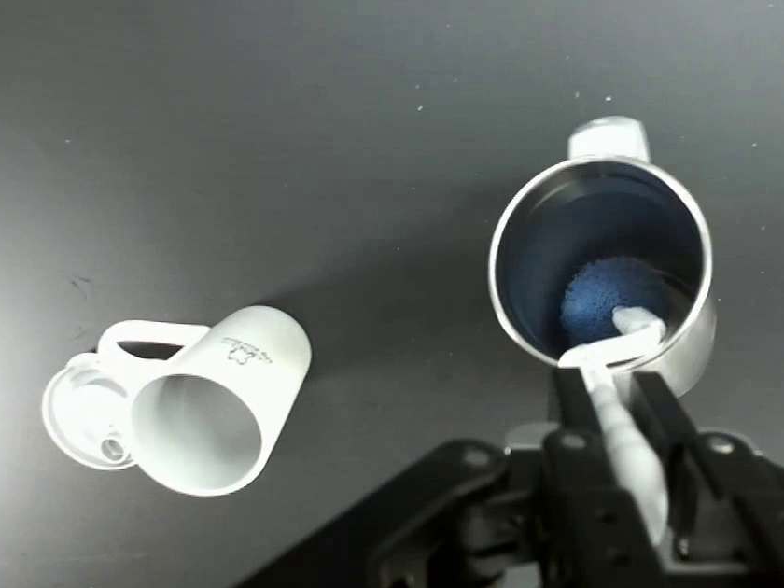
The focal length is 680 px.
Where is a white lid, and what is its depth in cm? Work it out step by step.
Pixel: (86, 393)
Opposite edges: (81, 354), (90, 466)
Size in pixels = sqrt((90 - 81)^2 + (466 - 354)^2) = 112 px
Physical size: about 9.1 cm
Depth = focal length * physical size / size in pixels = 680 * 9.1 / 112 = 55.2 cm
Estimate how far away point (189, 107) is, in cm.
44.3
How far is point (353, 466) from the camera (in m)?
0.553
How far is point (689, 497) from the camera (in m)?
0.127
